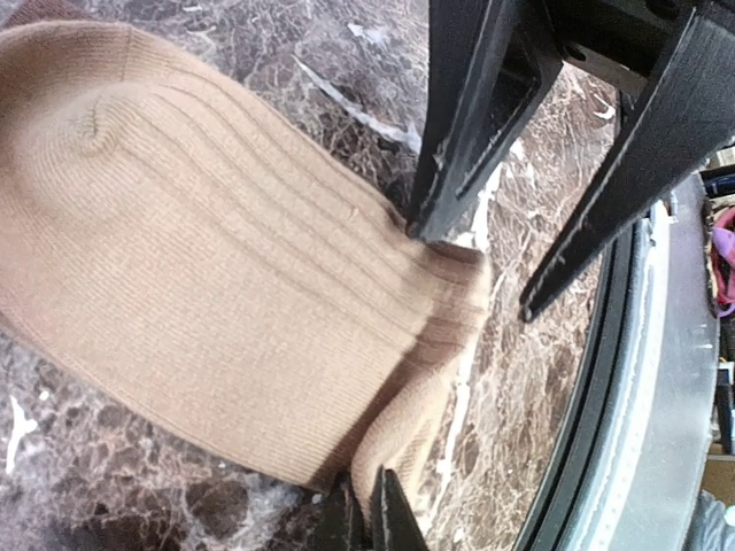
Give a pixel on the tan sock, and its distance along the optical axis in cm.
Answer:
(231, 264), 8.4 cm

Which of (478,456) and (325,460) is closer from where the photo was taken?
(325,460)

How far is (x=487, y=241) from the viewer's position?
0.14m

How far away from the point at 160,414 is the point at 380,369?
2.23 inches

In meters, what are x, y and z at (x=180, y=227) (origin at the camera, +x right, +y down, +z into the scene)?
(-0.037, -0.010, 0.077)

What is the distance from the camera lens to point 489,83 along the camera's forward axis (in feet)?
0.25

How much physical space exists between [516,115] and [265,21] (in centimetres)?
8.1

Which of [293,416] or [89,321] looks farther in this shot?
[293,416]

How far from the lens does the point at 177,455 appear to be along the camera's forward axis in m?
0.08

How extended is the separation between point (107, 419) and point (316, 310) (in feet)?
0.18

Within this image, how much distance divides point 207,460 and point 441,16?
110mm

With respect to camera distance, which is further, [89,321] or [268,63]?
[268,63]

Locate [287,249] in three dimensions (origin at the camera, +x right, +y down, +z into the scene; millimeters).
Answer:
(-16, -6, 91)

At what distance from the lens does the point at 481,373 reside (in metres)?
0.13

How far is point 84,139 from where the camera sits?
6.1 cm

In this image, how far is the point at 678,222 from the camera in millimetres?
329

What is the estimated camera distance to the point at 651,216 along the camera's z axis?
26.8 centimetres

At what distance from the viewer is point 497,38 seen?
0.07m
